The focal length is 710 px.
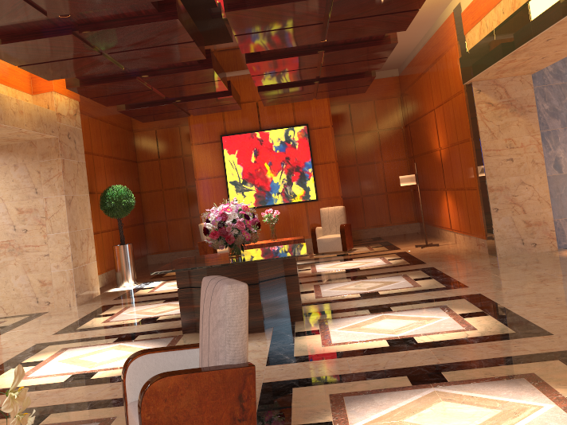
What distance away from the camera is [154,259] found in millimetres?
18222

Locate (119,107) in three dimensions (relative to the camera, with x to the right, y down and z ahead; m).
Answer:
(-3.06, -1.94, 12.88)

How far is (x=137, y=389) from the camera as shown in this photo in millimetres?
3861

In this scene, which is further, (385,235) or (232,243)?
(385,235)

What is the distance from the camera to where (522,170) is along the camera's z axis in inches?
435

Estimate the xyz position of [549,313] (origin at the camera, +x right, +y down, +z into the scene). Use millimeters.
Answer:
(2391, 903, 6580)

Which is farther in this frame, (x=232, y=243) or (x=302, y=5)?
(x=232, y=243)

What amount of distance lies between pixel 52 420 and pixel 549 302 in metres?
4.76

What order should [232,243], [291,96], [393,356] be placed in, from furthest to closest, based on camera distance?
[291,96]
[232,243]
[393,356]

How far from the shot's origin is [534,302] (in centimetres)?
722

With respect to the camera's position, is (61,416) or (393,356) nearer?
(61,416)

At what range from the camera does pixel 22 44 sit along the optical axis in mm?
7236

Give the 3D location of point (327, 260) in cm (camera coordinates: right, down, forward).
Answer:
(84, 91, 1372)

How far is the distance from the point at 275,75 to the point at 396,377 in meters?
7.05

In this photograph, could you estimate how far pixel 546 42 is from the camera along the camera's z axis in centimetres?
826

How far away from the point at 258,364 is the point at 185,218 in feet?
41.0

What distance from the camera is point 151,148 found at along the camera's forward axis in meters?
18.1

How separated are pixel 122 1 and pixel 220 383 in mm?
4065

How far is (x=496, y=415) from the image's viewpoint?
13.4 ft

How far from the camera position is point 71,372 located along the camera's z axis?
21.1ft

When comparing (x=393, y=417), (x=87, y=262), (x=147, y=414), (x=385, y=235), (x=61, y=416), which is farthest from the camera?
(x=385, y=235)

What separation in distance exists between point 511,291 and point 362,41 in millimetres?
4034

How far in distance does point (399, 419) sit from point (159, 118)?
11381mm
